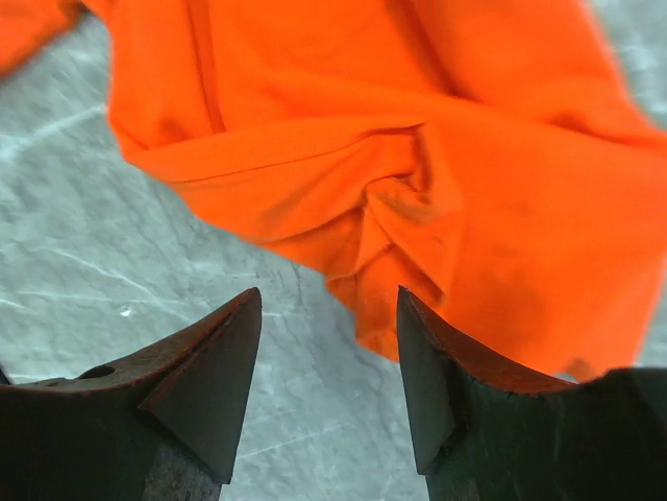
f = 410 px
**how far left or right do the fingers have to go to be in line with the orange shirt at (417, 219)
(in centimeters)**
Estimate: 3.5 cm to the right.

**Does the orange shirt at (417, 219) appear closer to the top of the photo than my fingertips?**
Yes.

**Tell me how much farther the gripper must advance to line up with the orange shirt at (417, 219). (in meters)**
0.030 m more.

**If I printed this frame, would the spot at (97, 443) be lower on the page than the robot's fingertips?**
Yes.

